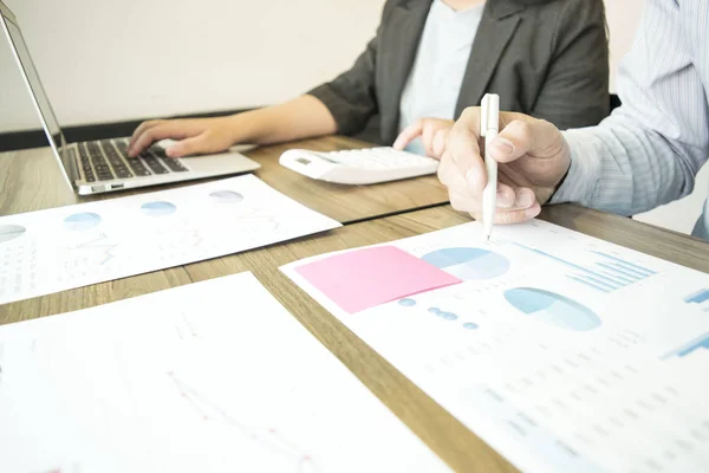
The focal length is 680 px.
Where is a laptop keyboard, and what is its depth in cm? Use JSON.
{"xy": [122, 164], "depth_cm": 74.1}
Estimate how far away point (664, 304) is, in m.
0.41
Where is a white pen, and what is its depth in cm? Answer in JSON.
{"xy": [489, 163], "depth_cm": 49.3}
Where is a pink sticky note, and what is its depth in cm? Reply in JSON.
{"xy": [372, 277], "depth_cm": 45.2}
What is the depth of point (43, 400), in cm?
35.3
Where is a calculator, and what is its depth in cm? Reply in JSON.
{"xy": [358, 164], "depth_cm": 66.0}
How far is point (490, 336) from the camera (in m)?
0.39
